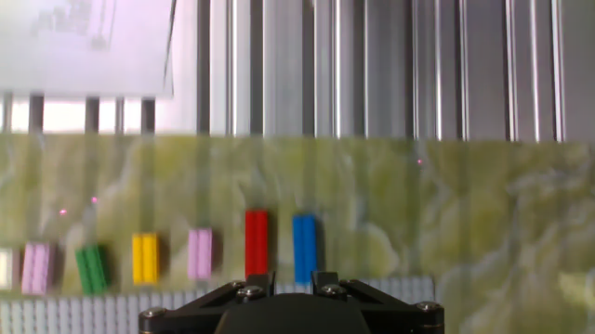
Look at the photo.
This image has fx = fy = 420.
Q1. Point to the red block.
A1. (257, 243)

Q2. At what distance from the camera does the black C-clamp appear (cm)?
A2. Black C-clamp not found

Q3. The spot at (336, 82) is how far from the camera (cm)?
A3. 31.7

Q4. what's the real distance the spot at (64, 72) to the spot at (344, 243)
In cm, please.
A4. 23.4

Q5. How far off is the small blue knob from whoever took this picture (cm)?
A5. Not found

